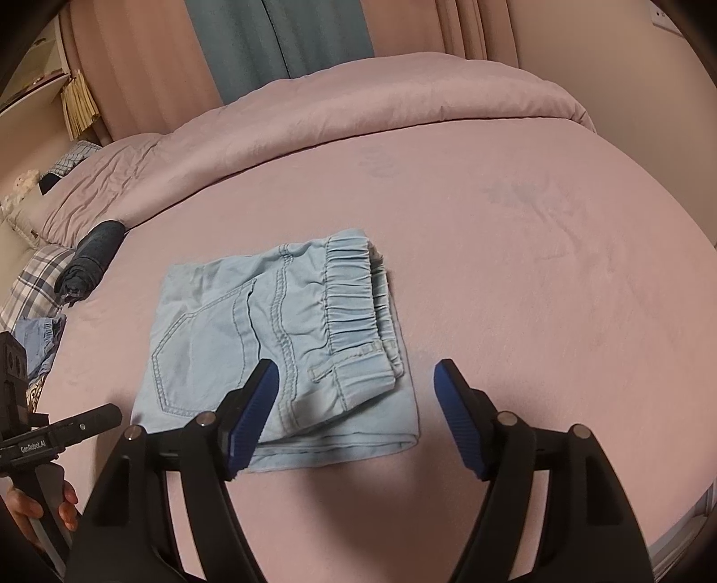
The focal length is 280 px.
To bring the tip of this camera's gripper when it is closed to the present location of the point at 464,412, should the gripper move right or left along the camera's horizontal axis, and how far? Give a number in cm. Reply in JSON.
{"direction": "right", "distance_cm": 3.3}

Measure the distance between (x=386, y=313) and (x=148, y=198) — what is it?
68.1 cm

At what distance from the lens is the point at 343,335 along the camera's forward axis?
0.546 ft

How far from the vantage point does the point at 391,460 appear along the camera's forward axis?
140 millimetres

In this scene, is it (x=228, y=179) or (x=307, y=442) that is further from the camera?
(x=228, y=179)

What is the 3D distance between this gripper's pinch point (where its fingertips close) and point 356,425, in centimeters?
5.0

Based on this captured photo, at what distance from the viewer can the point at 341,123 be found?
0.442 metres

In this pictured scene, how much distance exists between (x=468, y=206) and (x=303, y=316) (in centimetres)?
20.5

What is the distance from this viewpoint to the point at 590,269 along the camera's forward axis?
0.176 meters

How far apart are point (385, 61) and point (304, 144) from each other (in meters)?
0.649

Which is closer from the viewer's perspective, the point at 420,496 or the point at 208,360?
the point at 420,496

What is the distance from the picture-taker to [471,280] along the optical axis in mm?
206

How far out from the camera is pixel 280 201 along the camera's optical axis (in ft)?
1.197

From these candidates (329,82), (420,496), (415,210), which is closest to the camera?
(420,496)

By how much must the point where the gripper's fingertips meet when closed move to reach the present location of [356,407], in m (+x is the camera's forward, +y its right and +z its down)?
(0.031, -0.004, 0.034)

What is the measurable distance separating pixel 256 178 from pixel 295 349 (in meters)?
0.407

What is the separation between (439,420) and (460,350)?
4.9 centimetres

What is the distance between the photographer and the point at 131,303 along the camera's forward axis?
1.040 feet

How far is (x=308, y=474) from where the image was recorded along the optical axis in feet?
0.472

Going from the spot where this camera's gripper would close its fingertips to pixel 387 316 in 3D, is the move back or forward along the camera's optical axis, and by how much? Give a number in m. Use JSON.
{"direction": "forward", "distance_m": 0.059}

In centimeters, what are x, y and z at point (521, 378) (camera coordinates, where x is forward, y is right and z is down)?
(14.9, 10.3, 5.4)

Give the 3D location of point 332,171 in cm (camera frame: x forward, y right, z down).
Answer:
(38.7, -4.2, -18.5)

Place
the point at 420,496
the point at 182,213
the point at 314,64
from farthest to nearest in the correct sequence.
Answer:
the point at 314,64 > the point at 182,213 > the point at 420,496

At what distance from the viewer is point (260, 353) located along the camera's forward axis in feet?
0.605

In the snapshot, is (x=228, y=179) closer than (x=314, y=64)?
Yes

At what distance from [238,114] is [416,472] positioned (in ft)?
3.471

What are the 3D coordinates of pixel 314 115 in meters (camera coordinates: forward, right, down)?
(0.437, -0.086, -0.338)
